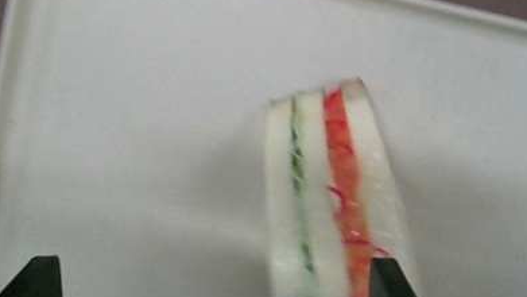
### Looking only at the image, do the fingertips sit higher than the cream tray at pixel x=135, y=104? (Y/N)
N

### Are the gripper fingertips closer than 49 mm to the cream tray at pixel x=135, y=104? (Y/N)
N

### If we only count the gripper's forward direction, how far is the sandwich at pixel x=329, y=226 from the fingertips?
approximately 67 mm

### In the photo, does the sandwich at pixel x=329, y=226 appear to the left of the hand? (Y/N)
N

